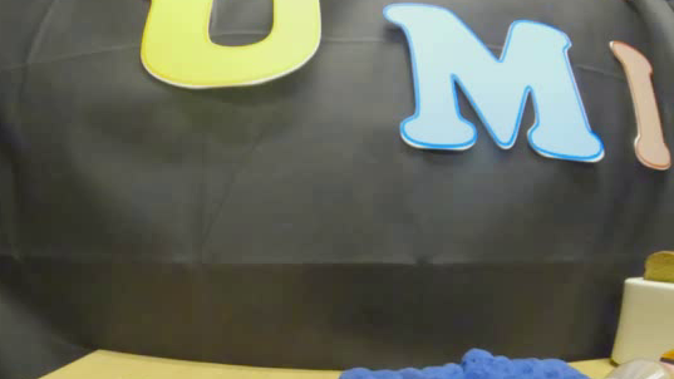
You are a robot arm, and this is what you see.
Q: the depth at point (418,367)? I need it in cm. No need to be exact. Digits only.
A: 56
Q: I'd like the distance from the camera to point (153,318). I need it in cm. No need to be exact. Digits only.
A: 53
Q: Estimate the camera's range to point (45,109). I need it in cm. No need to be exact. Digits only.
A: 54
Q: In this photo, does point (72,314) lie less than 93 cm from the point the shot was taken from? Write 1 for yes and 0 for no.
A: 1
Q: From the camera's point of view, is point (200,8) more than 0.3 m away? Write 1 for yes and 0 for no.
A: 1
